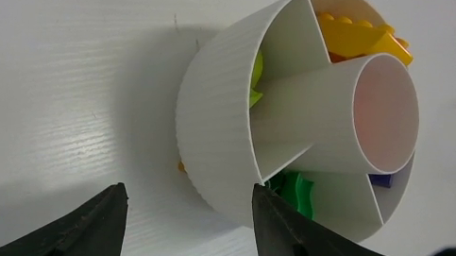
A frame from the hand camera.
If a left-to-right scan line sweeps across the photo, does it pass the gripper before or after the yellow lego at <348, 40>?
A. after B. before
B
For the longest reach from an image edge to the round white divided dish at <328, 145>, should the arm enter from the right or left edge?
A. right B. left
B
